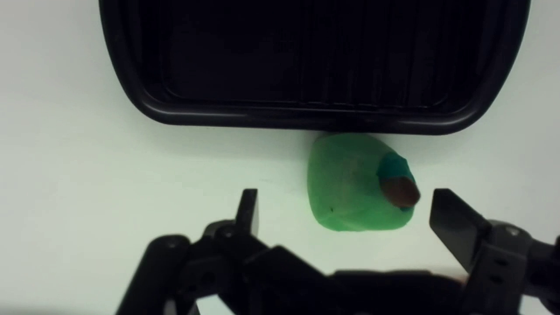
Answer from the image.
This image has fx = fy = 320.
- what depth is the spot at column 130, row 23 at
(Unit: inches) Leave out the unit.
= 8.2
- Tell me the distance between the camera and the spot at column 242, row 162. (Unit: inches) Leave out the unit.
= 9.5
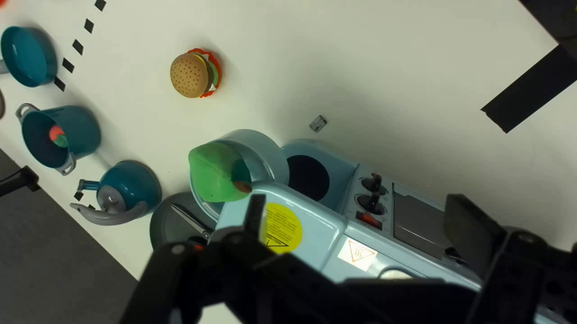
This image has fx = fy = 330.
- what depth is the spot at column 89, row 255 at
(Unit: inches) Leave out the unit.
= 50.5
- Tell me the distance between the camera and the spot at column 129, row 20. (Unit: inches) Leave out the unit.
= 22.5
